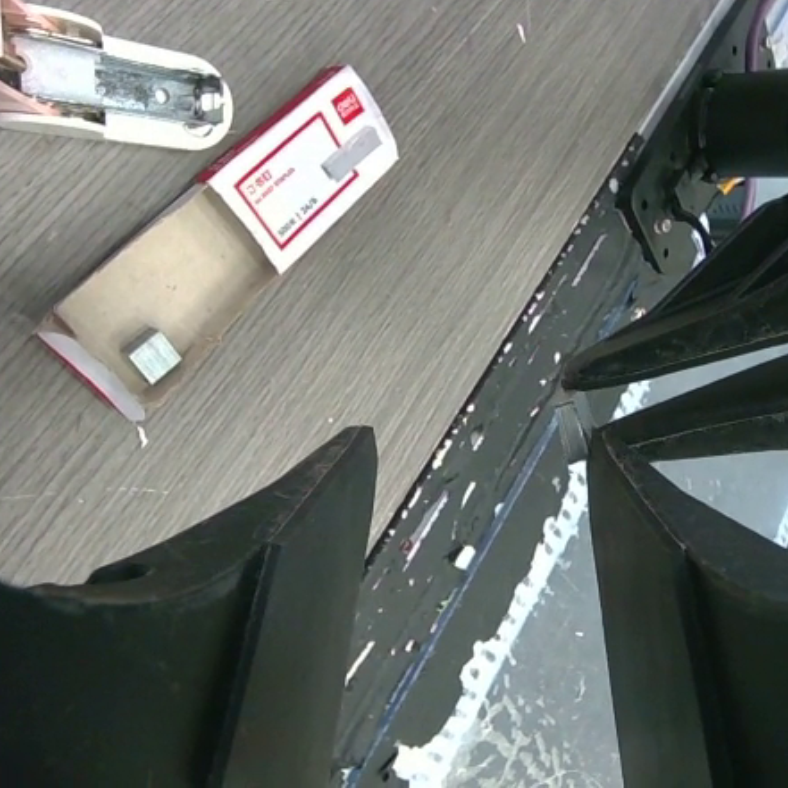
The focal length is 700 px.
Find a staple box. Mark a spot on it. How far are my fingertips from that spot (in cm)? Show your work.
Where the fingertips would meet: at (477, 442), depth ≈ 14.9 cm
Staple box: at (184, 279), depth ≈ 22.2 cm
Forward = object depth − fingertip depth = 22.2 − 14.9 = 7.3 cm
Right of the fingertips ≈ -9.4 cm
Down from the fingertips ≈ -4.3 cm
Total distance = √(forward² + right² + down²) = √(7.3² + (-9.4)² + (-4.3)²) = 12.7 cm
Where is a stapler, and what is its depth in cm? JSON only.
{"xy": [41, 68], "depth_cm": 16.9}
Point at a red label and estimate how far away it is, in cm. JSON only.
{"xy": [347, 104], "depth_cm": 24.4}
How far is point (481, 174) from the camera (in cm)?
31.4
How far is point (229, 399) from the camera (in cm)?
24.2
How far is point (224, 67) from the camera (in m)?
0.221
